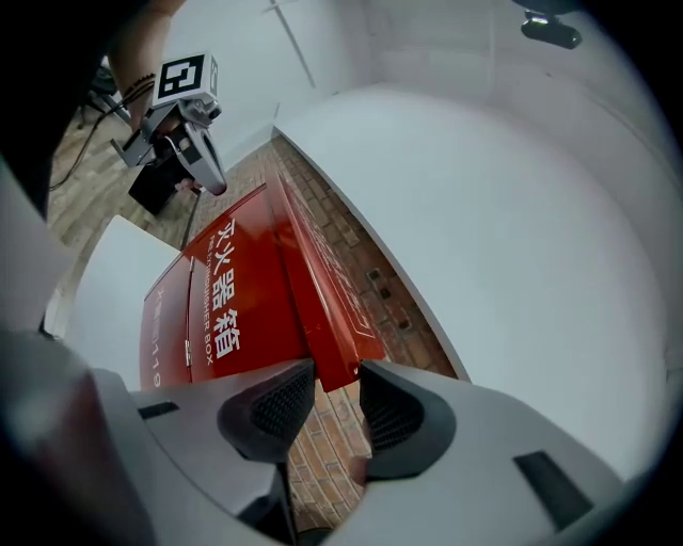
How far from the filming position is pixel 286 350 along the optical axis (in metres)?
0.12

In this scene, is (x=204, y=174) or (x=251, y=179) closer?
(x=204, y=174)

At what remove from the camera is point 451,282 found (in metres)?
0.34

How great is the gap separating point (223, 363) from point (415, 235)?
0.48 m

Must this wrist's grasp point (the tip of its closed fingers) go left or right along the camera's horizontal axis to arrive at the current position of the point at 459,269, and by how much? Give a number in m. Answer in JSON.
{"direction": "right", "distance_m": 0.302}

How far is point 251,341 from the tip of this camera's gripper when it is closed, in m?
0.08

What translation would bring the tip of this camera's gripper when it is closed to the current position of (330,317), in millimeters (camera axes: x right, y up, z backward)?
(0, 22, -9)

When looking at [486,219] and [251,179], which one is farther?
[251,179]

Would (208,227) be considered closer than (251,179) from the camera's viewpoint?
Yes

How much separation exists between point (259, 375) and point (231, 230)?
23.7 centimetres

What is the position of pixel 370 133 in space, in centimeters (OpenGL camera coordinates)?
(16.8, 78.4, -71.4)

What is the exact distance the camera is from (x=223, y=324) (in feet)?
0.51

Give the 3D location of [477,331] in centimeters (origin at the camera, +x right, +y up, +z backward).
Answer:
(30.5, -12.4, -28.4)

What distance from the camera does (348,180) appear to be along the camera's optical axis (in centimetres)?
58.4

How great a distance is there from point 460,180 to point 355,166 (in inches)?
16.34

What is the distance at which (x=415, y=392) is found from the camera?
5.4 centimetres

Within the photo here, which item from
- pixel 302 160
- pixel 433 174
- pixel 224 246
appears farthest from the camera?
pixel 302 160

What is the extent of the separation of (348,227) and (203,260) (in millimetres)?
540

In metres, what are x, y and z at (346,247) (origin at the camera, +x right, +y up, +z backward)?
(0.023, 0.108, -0.626)

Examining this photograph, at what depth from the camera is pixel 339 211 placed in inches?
28.12

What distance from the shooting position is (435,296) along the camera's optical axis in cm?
34.2

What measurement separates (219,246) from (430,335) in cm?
54.9

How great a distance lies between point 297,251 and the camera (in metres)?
0.14

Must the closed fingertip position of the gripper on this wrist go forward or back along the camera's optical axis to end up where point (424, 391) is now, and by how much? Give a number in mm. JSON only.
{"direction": "back", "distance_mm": 52}

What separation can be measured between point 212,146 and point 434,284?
0.51m

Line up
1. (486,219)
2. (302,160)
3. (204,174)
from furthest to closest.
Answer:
(302,160), (486,219), (204,174)

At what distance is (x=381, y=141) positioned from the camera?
652 millimetres
